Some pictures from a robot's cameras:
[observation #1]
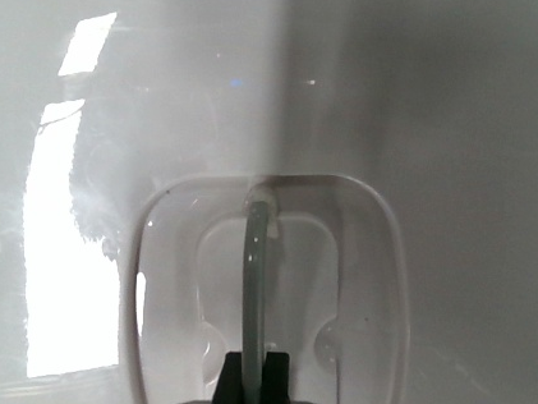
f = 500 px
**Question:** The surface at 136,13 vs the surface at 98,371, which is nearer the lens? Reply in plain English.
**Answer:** The surface at 136,13 is closest.

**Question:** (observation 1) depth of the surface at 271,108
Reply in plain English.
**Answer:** Around 17.9 cm.

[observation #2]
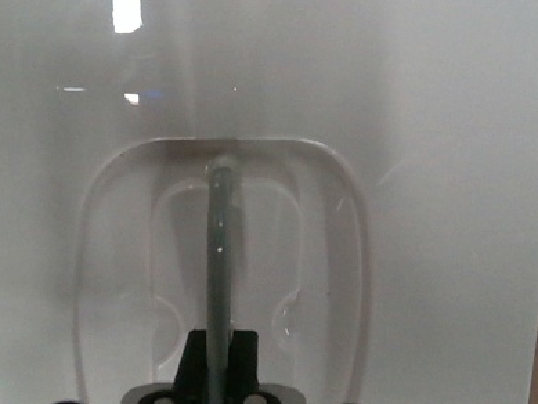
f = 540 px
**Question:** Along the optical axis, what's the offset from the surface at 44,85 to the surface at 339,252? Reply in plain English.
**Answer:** 2.9 cm farther.

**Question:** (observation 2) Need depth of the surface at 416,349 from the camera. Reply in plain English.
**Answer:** 19.9 cm.

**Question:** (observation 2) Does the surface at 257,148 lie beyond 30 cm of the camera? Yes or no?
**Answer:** no

